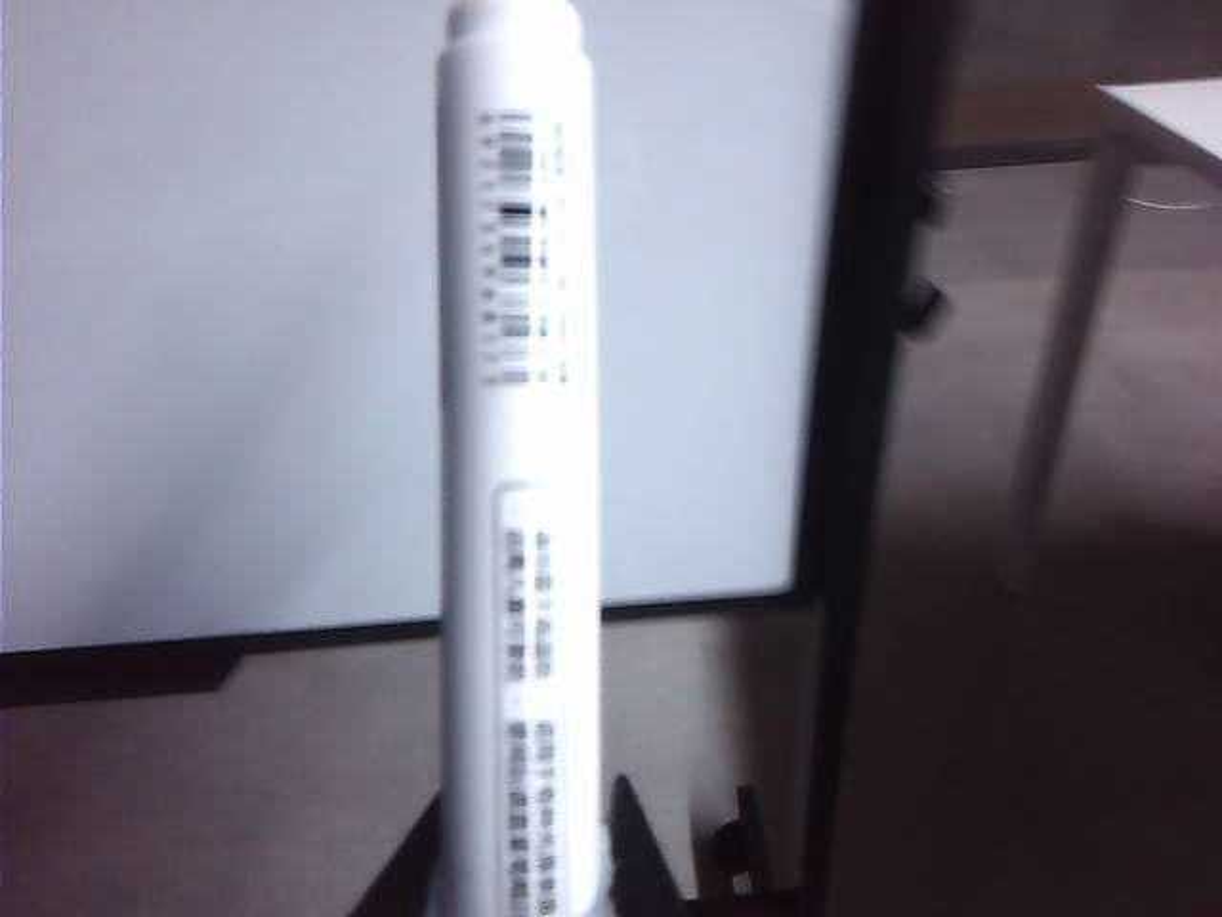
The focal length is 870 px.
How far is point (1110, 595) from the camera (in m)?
1.42
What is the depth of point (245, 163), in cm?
34.3
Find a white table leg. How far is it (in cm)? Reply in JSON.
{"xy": [1070, 325], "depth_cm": 120.8}
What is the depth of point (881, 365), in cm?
39.2
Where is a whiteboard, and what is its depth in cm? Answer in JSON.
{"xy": [230, 342], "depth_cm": 38.7}
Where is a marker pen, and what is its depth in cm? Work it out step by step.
Pixel: (518, 478)
Edges: (441, 457), (597, 459)
Apparent span = sqrt((597 - 441)^2 + (459 - 457)^2) = 156 px
Actual span ≈ 1.4 cm
Distance from the camera = focal length * actual span / apparent span = 870 * 1.4 / 156 = 7.8 cm
